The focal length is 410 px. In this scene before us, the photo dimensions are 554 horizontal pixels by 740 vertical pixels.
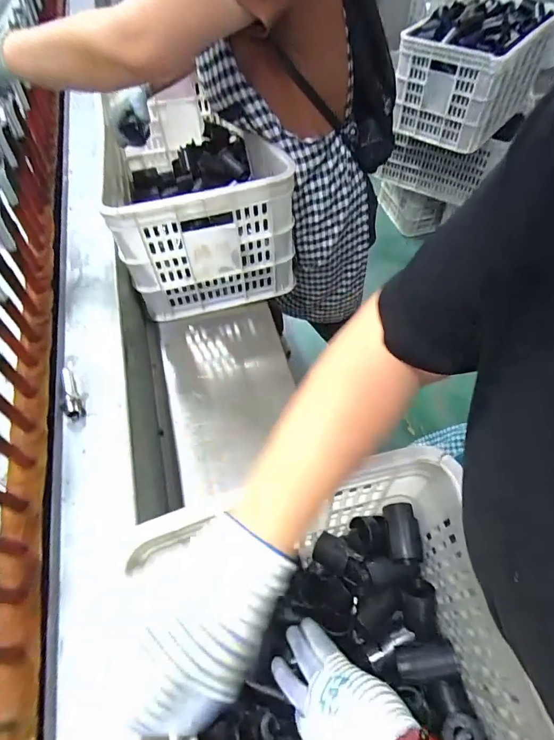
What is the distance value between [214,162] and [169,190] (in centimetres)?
15.0

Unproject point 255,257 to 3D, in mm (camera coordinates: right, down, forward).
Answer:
(-43, -223, 825)

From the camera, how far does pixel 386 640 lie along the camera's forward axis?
524 mm

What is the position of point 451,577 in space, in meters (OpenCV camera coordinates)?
(0.190, 0.226, 0.451)

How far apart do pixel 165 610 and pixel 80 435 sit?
361mm

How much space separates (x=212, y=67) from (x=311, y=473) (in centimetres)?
69.4

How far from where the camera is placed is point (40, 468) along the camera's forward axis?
20.50 inches

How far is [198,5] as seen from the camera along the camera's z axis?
21.32 inches

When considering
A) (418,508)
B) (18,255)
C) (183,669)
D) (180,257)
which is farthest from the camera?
(180,257)

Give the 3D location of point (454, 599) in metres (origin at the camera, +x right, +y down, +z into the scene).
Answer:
(0.194, 0.250, 0.452)

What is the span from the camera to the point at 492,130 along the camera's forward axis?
1292 millimetres

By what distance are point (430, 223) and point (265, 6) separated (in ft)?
4.71

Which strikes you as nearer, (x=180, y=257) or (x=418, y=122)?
(x=180, y=257)

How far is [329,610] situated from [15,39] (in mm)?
845

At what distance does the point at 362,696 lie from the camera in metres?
0.40

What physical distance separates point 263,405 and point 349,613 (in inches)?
14.69

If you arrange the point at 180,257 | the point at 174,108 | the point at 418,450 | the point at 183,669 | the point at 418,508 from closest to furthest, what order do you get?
the point at 183,669 < the point at 418,450 < the point at 418,508 < the point at 180,257 < the point at 174,108

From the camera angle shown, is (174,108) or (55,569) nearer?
(55,569)

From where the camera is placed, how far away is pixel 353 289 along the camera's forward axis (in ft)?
3.51

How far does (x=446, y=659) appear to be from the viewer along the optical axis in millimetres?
473

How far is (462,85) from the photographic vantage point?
1.23 meters

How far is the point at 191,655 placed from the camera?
258 mm

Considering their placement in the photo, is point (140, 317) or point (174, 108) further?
point (174, 108)
